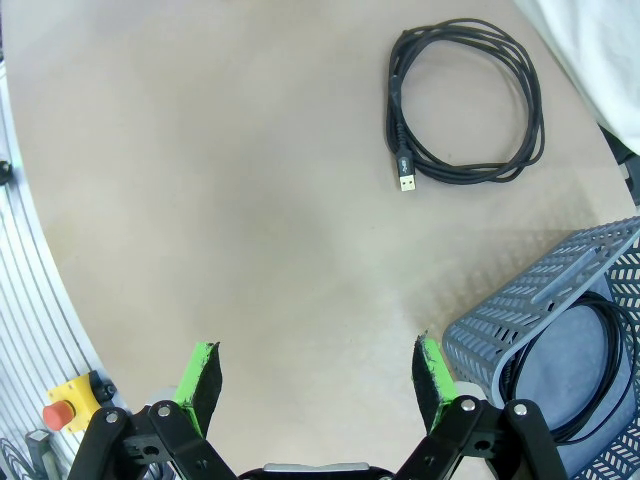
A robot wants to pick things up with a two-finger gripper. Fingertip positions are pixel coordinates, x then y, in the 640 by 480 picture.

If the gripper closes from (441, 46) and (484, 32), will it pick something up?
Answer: No

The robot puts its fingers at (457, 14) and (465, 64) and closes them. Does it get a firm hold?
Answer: Yes

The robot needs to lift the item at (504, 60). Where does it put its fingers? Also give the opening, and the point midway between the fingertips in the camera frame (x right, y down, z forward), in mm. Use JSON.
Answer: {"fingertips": [[386, 36], [425, 67]], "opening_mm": 49, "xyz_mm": [83, -191, 307]}

